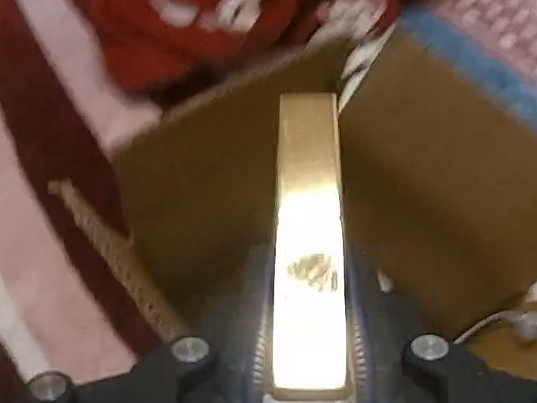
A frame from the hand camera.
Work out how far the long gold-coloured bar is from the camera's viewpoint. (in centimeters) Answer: About 11.6 centimetres
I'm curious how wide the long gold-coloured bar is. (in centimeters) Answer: About 1.7 centimetres
